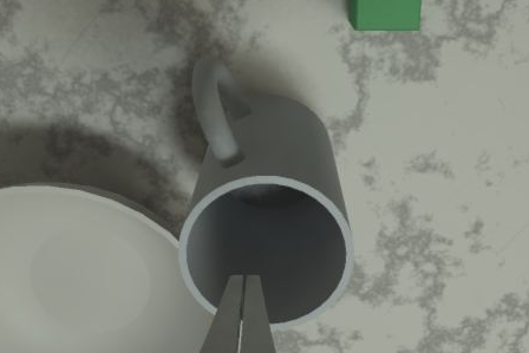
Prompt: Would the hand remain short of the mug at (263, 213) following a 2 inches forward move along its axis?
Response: Yes.

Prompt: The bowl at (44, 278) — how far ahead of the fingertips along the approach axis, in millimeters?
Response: I'd say 157 millimeters.

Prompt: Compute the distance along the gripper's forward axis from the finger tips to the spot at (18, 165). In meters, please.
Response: Close to 0.161 meters.

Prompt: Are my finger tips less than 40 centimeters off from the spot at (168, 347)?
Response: Yes.

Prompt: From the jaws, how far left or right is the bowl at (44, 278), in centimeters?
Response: That's 12.4 centimeters to the left.

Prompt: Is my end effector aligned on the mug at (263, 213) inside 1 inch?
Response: No.

